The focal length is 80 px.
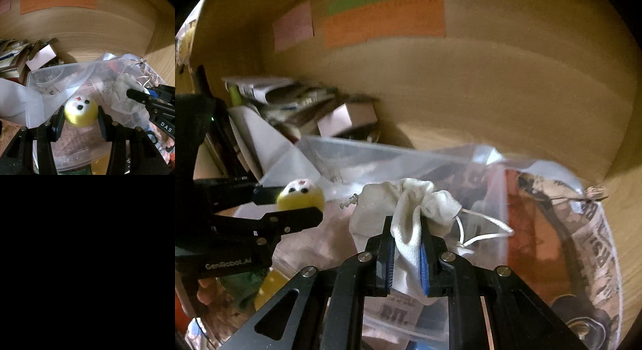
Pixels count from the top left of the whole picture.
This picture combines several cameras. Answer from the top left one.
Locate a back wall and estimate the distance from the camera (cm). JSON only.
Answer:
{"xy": [95, 27], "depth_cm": 19.9}

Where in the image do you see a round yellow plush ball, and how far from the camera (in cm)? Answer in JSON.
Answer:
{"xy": [81, 113], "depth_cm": 9.0}

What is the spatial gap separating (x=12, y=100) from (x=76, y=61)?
0.235m

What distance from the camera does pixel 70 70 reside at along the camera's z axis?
0.548 ft

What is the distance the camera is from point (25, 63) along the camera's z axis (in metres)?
0.151

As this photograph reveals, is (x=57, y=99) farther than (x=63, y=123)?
Yes

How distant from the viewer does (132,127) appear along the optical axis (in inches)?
6.41

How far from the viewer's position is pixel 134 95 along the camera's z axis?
12.4cm

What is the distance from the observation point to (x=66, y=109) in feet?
0.316

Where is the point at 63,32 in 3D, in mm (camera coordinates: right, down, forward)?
(-63, -154, 186)

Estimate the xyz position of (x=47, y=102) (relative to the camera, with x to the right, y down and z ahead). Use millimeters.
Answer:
(-91, 34, 172)

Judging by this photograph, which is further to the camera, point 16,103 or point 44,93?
point 44,93

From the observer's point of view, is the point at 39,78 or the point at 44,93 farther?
the point at 44,93

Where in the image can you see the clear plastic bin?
(38, 72)

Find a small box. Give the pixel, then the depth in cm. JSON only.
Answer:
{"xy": [41, 59], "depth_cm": 15.6}

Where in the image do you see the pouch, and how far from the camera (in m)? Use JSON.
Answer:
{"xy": [123, 93], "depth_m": 0.145}

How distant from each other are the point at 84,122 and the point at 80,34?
230mm

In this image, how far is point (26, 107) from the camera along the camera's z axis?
3.41 inches

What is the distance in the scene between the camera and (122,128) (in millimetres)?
67

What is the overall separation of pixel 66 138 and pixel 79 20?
0.286m

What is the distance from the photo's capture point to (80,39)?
221 mm

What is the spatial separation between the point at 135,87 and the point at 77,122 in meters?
0.113
